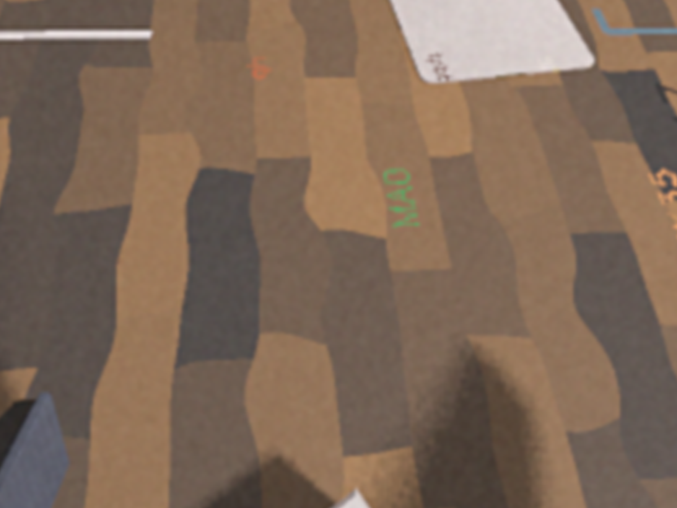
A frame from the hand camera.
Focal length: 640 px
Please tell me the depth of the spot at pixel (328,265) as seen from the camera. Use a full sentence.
The spot at pixel (328,265) is at a depth of 0.148 meters.

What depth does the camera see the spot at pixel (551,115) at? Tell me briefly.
The depth of the spot at pixel (551,115) is 0.176 meters.

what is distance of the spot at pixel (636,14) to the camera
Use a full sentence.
From where the picture was taken, the spot at pixel (636,14) is about 0.201 meters away.

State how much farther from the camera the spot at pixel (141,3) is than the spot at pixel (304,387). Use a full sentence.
Measured from the camera, the spot at pixel (141,3) sits behind the spot at pixel (304,387) by 0.052 meters.

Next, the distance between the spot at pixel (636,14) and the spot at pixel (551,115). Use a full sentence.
The real-world distance between the spot at pixel (636,14) and the spot at pixel (551,115) is approximately 0.059 meters.

